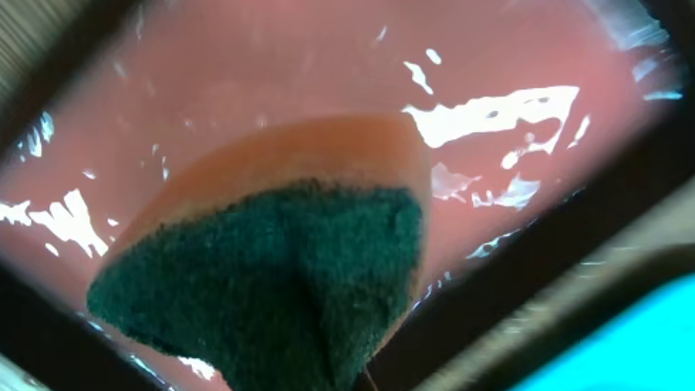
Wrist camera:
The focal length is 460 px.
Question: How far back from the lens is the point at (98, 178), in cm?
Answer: 19 centimeters

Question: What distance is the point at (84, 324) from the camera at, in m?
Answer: 0.20 meters

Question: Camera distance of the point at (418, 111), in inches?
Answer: 8 inches

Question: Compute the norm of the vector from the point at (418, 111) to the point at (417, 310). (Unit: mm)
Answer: 92 millimeters

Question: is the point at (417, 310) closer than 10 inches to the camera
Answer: yep

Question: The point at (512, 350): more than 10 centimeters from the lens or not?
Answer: yep

